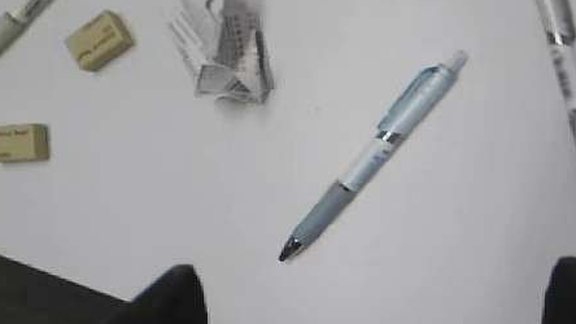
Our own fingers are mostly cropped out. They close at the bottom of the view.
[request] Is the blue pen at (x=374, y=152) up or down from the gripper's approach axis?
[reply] It's down in the gripper's frame.
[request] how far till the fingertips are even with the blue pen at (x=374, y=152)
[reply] 204 mm from the fingertips.
